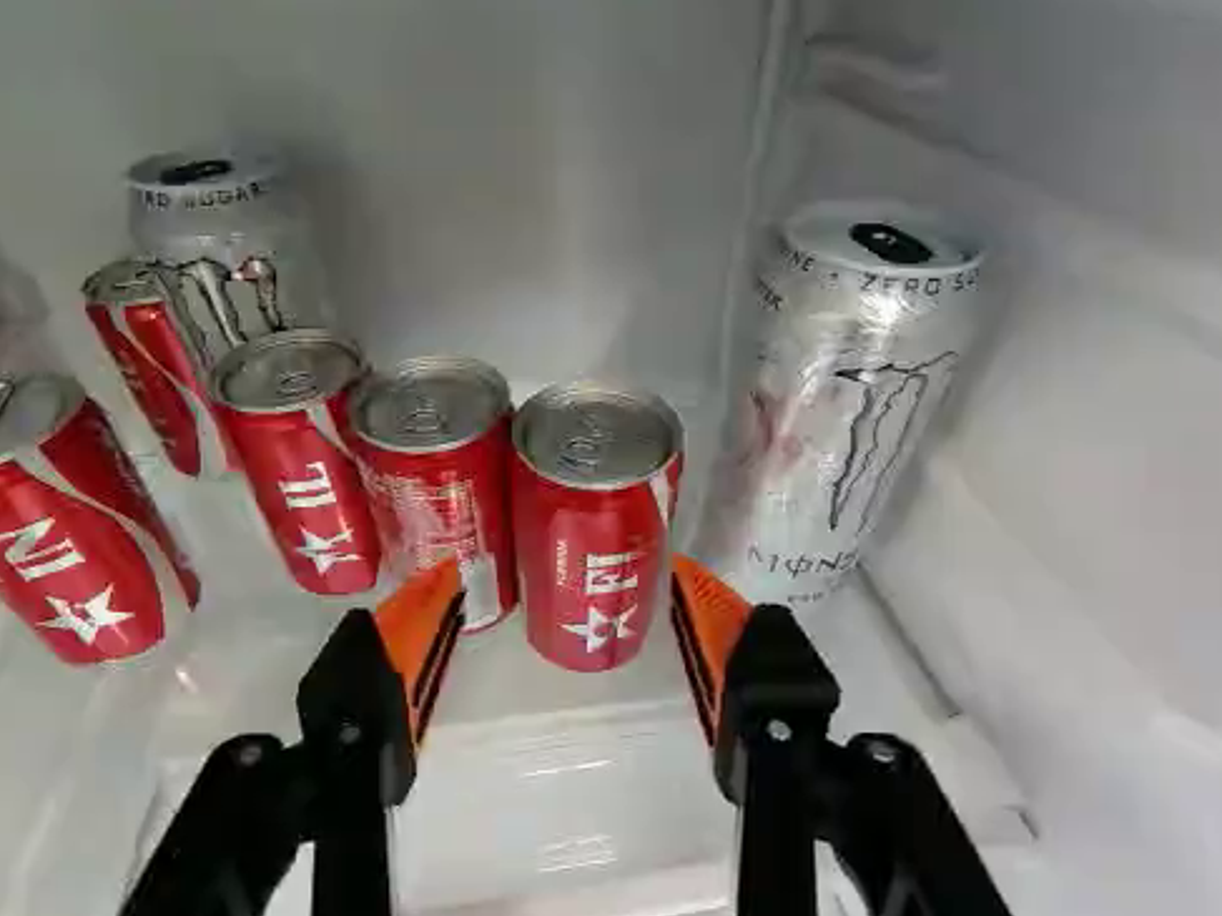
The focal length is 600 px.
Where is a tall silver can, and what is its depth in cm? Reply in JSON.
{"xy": [856, 314], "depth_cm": 16.4}
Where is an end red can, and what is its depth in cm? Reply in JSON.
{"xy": [277, 387], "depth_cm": 20.9}
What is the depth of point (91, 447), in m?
0.203
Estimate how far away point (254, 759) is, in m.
0.118
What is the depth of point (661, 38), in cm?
27.8
